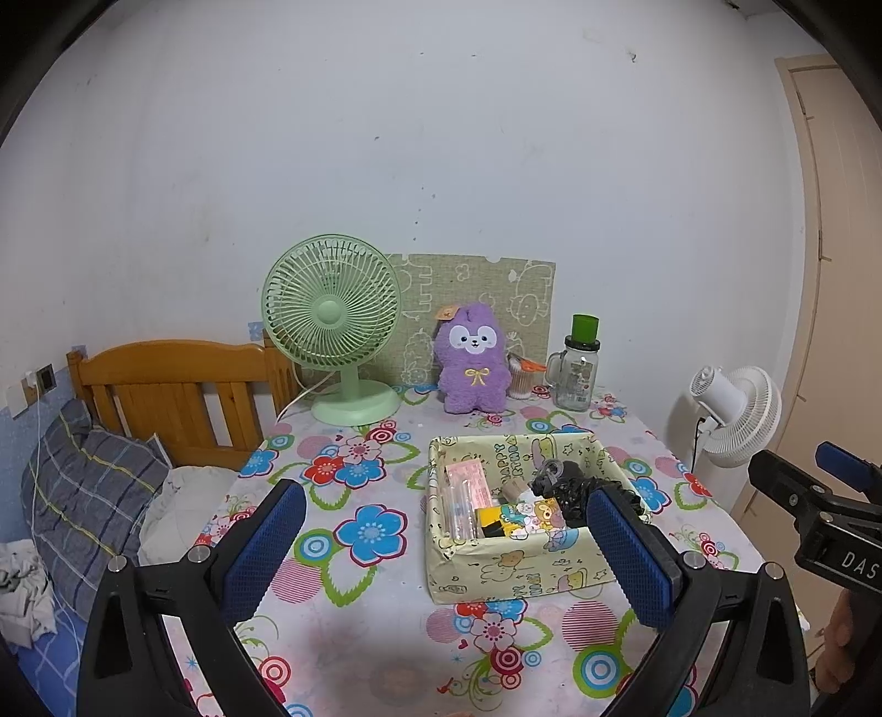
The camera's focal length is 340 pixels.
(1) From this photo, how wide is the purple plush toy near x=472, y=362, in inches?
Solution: 5.3
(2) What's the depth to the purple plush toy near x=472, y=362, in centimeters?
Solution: 62.8
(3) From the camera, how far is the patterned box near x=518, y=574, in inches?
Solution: 9.9
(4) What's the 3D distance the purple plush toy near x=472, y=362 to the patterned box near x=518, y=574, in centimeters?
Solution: 42.7
